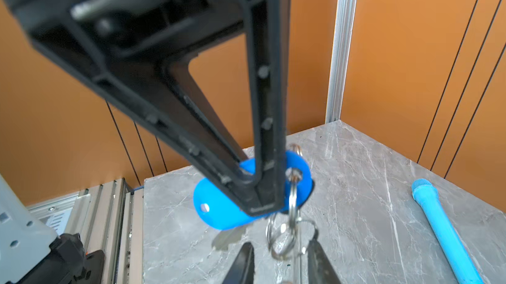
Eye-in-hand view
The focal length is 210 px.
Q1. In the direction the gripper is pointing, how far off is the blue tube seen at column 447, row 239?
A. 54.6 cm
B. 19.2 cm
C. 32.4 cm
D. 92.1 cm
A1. B

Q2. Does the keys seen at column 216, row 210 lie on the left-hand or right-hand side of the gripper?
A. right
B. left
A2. B

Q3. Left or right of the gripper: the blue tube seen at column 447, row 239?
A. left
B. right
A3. B

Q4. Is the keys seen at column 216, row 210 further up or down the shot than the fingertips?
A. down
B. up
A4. B

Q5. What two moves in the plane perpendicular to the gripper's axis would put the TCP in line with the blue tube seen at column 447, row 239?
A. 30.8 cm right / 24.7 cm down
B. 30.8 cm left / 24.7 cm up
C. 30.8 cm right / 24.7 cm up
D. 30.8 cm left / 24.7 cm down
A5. A

